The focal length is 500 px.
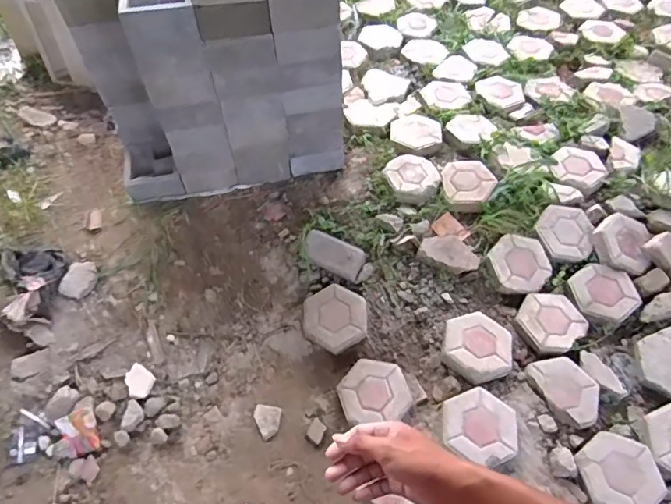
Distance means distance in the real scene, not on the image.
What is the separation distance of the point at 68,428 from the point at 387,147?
1.418m

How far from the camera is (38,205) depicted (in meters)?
1.856

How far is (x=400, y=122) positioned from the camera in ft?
6.604

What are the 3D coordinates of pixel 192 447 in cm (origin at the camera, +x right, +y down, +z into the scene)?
(-41.9, 57.3, 145.8)

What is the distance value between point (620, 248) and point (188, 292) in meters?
1.469

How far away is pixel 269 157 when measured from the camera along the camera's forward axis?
1805 millimetres

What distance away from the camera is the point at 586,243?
5.628 ft

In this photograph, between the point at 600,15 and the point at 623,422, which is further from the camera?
the point at 600,15

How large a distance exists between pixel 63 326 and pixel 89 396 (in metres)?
0.258

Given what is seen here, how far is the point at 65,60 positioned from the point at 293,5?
1313mm

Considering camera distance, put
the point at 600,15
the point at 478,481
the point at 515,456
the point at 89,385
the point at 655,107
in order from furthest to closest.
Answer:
the point at 600,15 > the point at 655,107 > the point at 89,385 > the point at 515,456 > the point at 478,481

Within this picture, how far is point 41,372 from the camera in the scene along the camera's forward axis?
5.028 feet

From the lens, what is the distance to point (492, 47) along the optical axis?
2.296 meters

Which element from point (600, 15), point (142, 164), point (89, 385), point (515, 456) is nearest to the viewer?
point (515, 456)

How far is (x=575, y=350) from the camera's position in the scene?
5.027ft

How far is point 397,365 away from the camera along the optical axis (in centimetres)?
151.7

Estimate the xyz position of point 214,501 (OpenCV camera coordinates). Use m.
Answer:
(-0.338, 0.696, 1.389)

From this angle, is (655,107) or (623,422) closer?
(623,422)

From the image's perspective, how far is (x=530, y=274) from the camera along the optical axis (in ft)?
5.460

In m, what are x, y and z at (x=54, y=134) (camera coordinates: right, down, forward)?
(-1.171, -0.488, 2.056)

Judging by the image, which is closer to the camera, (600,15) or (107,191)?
(107,191)

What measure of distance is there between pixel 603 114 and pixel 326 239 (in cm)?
127.4

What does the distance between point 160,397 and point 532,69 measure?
6.624ft
